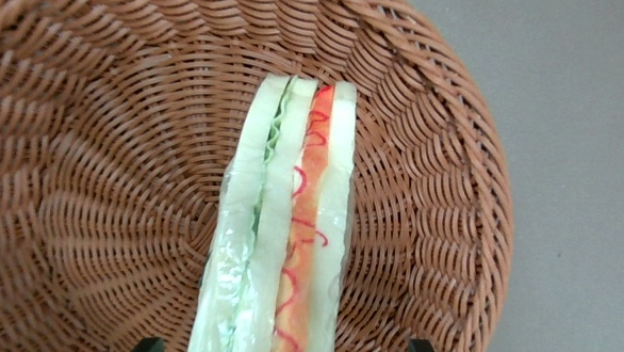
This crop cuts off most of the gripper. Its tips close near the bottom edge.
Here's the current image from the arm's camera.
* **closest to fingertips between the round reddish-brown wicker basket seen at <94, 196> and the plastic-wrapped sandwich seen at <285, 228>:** plastic-wrapped sandwich
